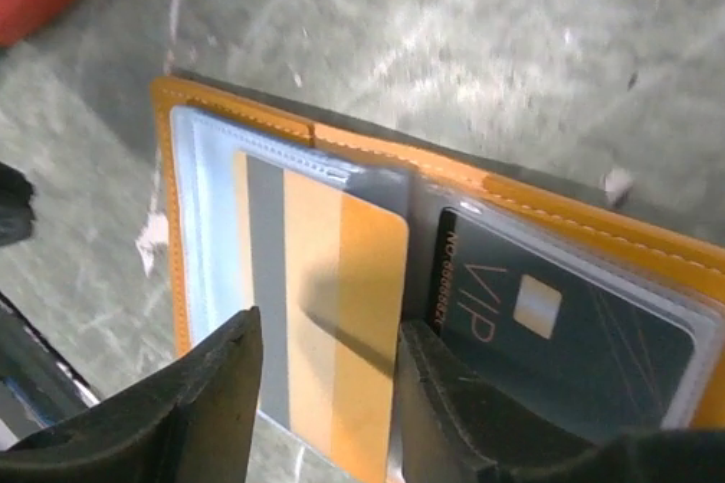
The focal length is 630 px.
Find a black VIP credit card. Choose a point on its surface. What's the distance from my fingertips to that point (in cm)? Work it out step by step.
Where the fingertips would meet: pixel (326, 324), depth ≈ 14.9 cm
Black VIP credit card: pixel (557, 341), depth ≈ 12.2 cm
Forward = object depth - fingertip depth = 12.2 - 14.9 = -2.7 cm
Right of the fingertips ≈ 4.6 cm
Down from the fingertips ≈ 0.0 cm
Distance = sqrt(forward^2 + right^2 + down^2) = sqrt((-2.7)^2 + 4.6^2 + 0.0^2) = 5.3 cm
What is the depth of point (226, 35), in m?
0.155
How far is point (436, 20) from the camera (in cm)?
12.0
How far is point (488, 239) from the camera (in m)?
0.125
